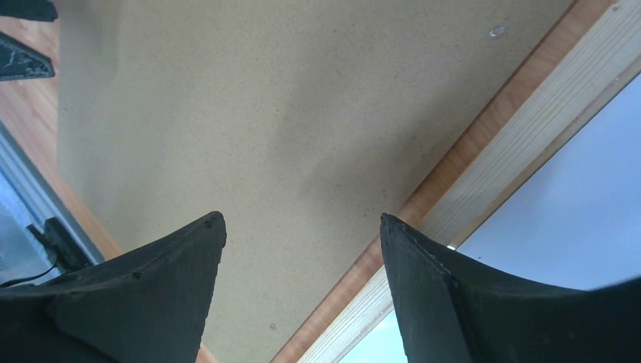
Find the distance between the light wood rail at pixel column 529, row 128 and the camera.
121 millimeters
Which is closest to the camera between the surface at column 402, row 107 and the panel at pixel column 264, row 99?
the surface at column 402, row 107
Which is at less depth: the surface at column 438, row 234 or the surface at column 221, row 108?
the surface at column 438, row 234
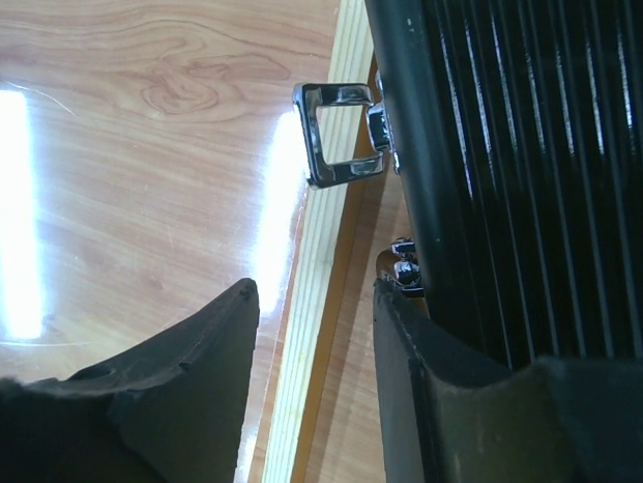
Find the distance between the surface at column 45, row 357 and the camera.
307 millimeters
Which is closest to the camera between the black ribbed case at pixel column 566, row 167 and the surface at column 338, row 297?
the black ribbed case at pixel column 566, row 167
Which is at less depth: the surface at column 395, row 94 or the surface at column 139, row 254?
the surface at column 395, row 94
